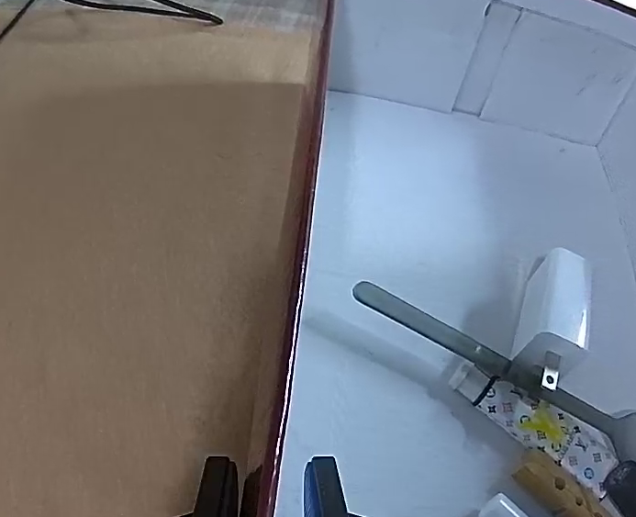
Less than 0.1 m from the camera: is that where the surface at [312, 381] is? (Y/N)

N

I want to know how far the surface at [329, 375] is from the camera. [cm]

21.4

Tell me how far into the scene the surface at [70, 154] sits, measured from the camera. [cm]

26.7

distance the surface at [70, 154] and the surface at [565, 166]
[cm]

27.7

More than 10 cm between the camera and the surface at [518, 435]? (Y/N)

Y

